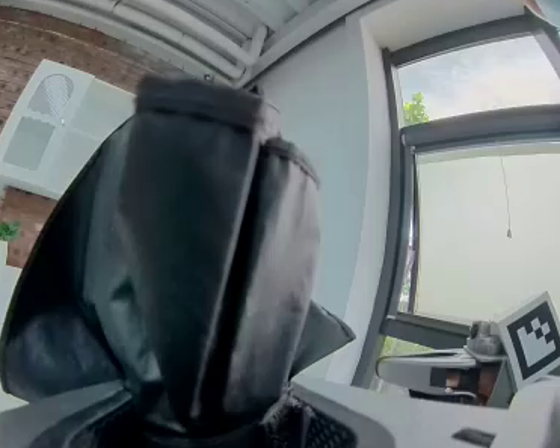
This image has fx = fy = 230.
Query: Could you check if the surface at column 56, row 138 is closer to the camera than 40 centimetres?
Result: Nope
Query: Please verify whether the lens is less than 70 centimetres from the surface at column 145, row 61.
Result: Nope
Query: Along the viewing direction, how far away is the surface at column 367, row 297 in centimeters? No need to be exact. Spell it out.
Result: Eighty-seven centimetres
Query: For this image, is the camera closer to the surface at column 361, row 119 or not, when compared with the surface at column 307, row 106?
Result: Yep
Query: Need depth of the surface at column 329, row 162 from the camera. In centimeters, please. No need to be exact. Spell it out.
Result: One hundred four centimetres
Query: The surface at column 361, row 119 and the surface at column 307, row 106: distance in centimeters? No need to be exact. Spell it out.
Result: Forty centimetres
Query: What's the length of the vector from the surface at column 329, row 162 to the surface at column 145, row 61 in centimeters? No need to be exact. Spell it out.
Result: One hundred fifty-two centimetres
